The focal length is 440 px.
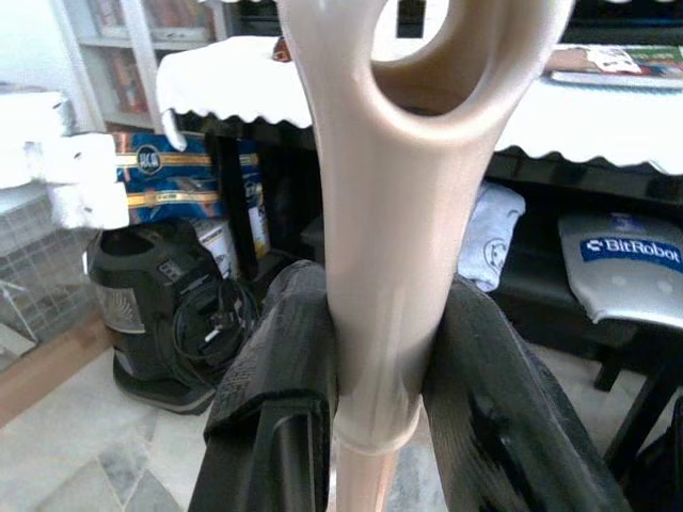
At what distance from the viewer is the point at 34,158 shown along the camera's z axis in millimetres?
1000

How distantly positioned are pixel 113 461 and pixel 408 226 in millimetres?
1145

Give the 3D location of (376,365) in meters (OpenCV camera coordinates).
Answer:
(0.006, 0.020, 0.079)

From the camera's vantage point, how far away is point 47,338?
1.17m

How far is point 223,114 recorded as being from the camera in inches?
36.03

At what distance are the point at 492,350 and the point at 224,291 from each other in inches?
38.90

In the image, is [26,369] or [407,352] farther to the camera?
[26,369]

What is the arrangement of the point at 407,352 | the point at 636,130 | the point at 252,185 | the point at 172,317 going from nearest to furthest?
1. the point at 407,352
2. the point at 636,130
3. the point at 172,317
4. the point at 252,185

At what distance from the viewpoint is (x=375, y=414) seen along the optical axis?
9.2 centimetres

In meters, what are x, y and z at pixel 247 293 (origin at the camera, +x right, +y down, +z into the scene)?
(-0.233, 0.094, 1.060)

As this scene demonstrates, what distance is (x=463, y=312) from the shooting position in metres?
0.07

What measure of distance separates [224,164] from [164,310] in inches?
16.65

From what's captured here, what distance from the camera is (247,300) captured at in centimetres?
106.1

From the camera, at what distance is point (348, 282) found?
0.228 feet

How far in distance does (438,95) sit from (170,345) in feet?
3.27

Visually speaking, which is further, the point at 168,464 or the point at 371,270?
the point at 168,464

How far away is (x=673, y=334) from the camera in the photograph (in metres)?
0.65

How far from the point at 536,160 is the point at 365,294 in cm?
72.2

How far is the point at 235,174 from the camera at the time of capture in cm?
118.2

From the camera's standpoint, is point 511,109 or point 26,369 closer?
point 511,109

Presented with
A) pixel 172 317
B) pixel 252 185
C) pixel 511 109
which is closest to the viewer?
pixel 511 109

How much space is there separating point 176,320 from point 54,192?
1.414 ft

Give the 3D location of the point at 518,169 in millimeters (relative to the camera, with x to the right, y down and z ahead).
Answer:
(295, -145, 721)
